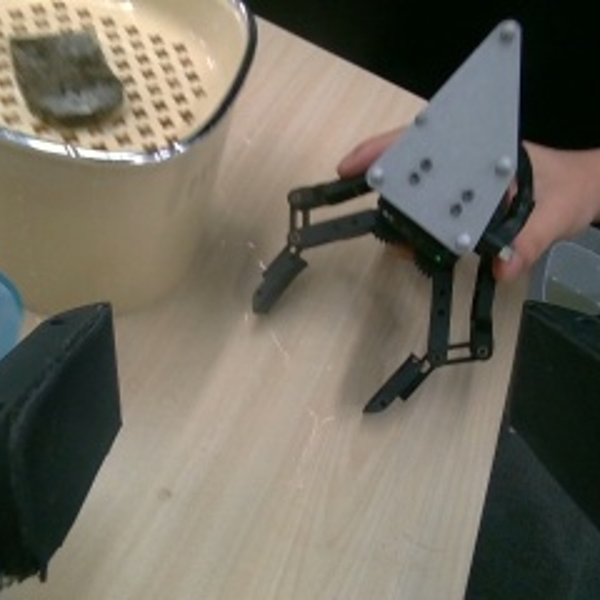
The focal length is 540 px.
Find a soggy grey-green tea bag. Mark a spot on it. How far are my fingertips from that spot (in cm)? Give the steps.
Where the fingertips would meet: at (306, 336), depth: about 11.4 cm
Soggy grey-green tea bag: at (71, 86), depth: about 22.8 cm
Forward = object depth - fingertip depth = 22.8 - 11.4 = 11.4 cm
Right of the fingertips: about -8.9 cm
Down from the fingertips: about -9.8 cm
Total distance = sqrt(forward^2 + right^2 + down^2) = sqrt(11.4^2 + (-8.9)^2 + (-9.8)^2) = 17.5 cm
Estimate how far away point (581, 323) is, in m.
0.089
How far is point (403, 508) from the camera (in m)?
0.280
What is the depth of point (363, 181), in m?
0.281
